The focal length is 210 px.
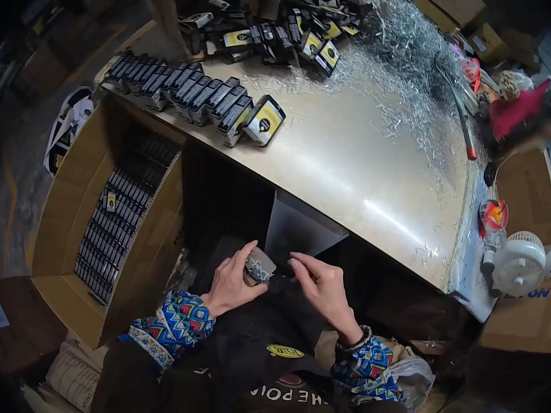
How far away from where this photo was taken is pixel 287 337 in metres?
0.408

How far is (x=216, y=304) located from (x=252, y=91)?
0.405m

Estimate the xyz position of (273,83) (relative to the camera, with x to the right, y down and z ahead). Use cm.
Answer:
(-0.6, -24.5, 37.2)

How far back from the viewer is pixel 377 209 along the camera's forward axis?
0.357 meters

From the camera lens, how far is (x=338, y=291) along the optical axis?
0.943 ft

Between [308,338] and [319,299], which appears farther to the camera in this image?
[308,338]

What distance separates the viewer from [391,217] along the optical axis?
1.178ft

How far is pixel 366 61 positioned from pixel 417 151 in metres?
0.267

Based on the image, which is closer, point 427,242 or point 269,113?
point 269,113

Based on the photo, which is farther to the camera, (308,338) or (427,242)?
(308,338)

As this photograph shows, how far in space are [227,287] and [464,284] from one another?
56.8 cm

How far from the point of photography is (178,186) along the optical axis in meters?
0.435

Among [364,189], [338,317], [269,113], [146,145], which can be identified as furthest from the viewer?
[146,145]

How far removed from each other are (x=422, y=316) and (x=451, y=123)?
77.7 cm

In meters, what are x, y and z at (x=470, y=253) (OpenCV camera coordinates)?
(0.531, 0.125, 0.379)

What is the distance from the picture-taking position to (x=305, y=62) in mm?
383

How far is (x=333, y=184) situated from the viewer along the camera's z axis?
13.99 inches

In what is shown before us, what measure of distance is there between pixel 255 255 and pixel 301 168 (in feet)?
0.560

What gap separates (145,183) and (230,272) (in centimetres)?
44.3

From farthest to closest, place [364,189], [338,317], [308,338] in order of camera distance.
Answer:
1. [308,338]
2. [364,189]
3. [338,317]

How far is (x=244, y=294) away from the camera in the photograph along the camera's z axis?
355 millimetres

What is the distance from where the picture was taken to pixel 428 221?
370mm

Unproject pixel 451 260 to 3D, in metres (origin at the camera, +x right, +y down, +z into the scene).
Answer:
(0.418, 0.127, 0.363)
